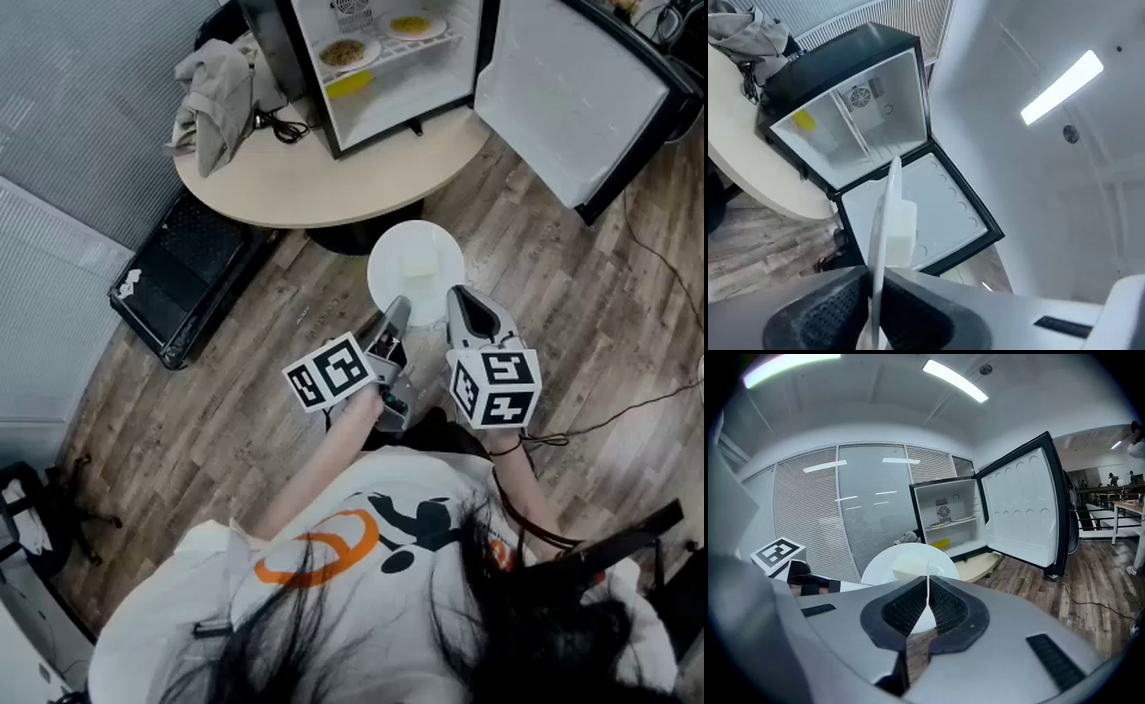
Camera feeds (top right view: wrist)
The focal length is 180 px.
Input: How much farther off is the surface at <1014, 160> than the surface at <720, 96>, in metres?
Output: 3.065
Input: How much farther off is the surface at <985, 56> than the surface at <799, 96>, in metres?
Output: 2.442
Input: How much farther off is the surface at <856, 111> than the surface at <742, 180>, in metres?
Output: 0.436
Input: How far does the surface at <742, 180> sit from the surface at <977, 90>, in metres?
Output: 3.708
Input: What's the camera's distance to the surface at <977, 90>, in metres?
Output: 3.307
